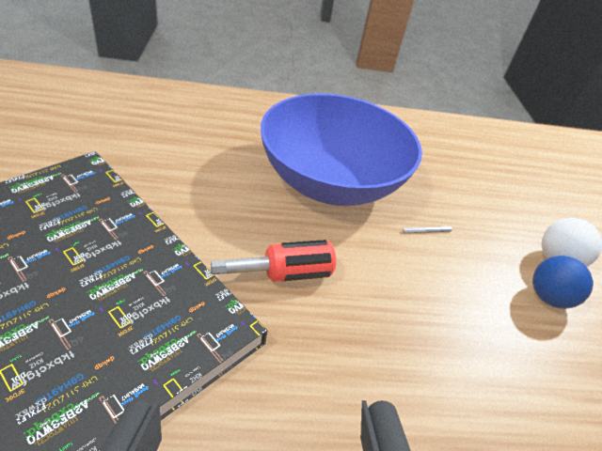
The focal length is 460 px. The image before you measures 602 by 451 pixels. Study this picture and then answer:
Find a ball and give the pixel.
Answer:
(562,282)

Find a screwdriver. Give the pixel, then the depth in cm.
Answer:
(286, 261), 31.3 cm

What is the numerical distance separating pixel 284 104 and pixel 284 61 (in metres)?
1.732

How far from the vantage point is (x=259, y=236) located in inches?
14.25

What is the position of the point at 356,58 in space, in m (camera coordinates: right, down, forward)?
(0.258, -0.769, 2.109)

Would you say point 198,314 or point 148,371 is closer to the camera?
point 148,371

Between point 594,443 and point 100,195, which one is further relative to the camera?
point 100,195

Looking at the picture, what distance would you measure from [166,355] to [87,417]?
1.91 inches

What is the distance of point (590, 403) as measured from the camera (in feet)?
0.974

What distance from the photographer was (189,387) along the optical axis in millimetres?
257

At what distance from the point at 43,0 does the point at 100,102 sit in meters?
2.162

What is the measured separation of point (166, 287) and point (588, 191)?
0.430 meters

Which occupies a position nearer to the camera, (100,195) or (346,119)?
(100,195)

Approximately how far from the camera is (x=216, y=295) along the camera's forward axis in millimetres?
295

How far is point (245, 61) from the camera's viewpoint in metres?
1.985

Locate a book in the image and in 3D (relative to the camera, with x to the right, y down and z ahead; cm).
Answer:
[102,309], at (-12.0, 5.1, 27.6)

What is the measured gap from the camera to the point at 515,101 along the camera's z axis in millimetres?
2074

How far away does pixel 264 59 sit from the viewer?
2023 millimetres

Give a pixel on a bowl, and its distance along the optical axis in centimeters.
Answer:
[339, 147], 45.1 centimeters

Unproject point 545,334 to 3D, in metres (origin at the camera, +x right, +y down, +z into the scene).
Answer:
(0.177, 0.079, 0.332)

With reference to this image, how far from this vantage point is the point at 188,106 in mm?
481
